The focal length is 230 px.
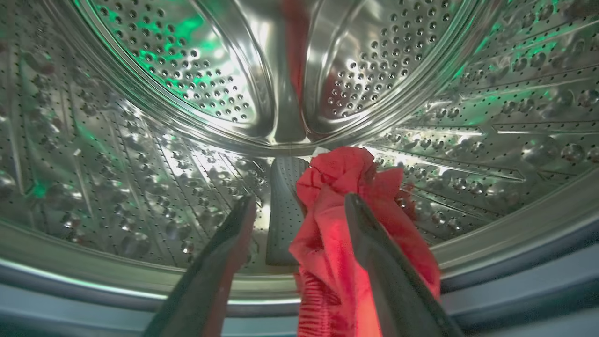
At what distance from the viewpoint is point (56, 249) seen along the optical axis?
134mm

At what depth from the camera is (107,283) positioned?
0.134 m

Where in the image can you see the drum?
(141, 141)

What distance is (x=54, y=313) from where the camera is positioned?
121mm

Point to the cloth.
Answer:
(344, 175)
